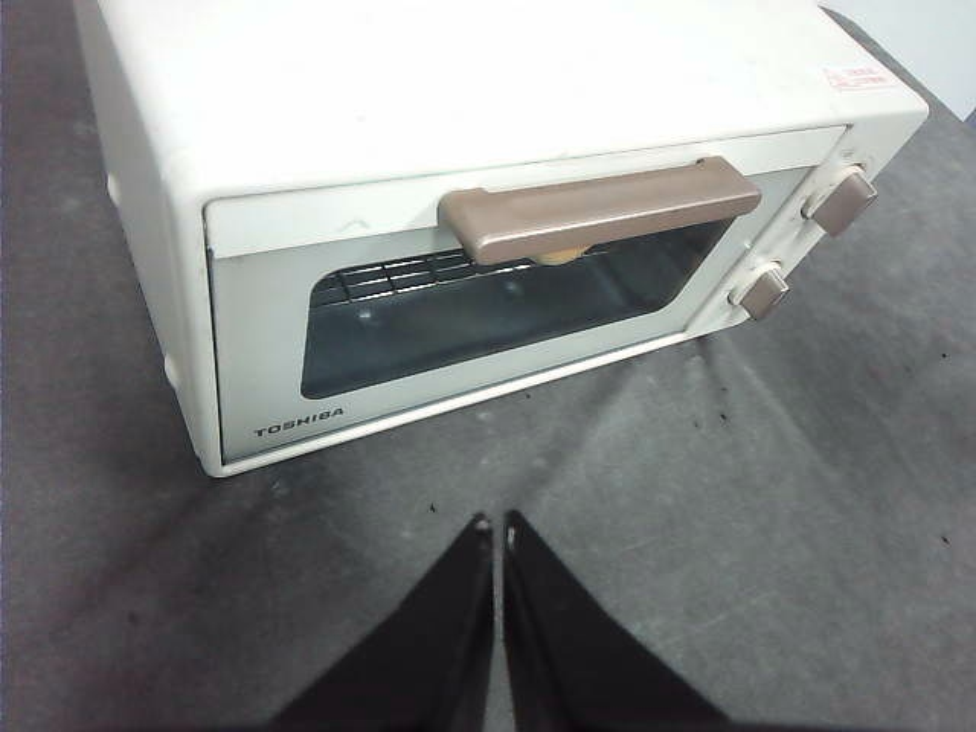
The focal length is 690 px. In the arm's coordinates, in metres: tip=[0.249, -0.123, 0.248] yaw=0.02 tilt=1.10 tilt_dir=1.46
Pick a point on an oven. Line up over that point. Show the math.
Oven: pixel (459, 92)
Going straight down, the gripper lands: below the image
Offset right in the image ≈ -0.013 m
Offset up in the image ≈ 0.164 m
Image right, in the arm's axes = (cos(yaw), sin(yaw)) = (cos(0.02), sin(0.02)) = (1.000, 0.020)
Image up, in the arm's axes = (-sin(yaw), cos(yaw)) = (-0.020, 1.000)
Move = offset right × image right + offset up × image up = -0.013 × (1.000, 0.020) + 0.164 × (-0.020, 1.000) = (-0.016, 0.164) m
New position = tip + move = (0.249, -0.123) + (-0.016, 0.164) = (0.233, 0.041) m
Length of the move = √((-0.016)² + 0.164²) = 0.165 m
Lined up before moving (within 0.02 m)? 0.165 ≥ 0.02, so no
